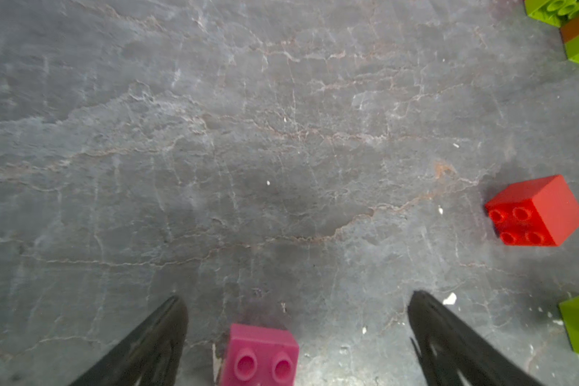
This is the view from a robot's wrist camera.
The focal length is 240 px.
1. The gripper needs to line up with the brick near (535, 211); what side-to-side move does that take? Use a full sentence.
The lateral shift required before the jaws line up with the brick near (535, 211) is 153 mm right.
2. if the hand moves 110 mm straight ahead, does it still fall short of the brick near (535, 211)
Nope.
